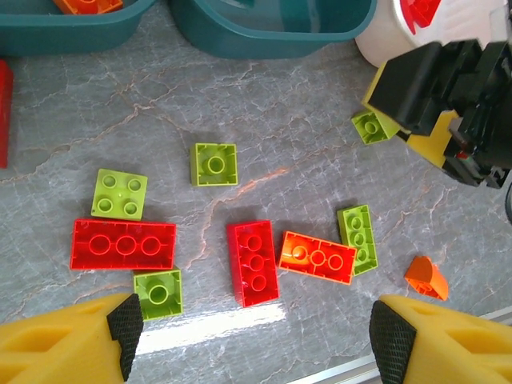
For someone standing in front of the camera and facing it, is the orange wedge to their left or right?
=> Left.
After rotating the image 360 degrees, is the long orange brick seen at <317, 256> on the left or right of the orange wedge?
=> Left.
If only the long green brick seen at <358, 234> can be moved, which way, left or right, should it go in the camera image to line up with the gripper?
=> Left.
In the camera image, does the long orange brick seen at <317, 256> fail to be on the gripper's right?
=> No.
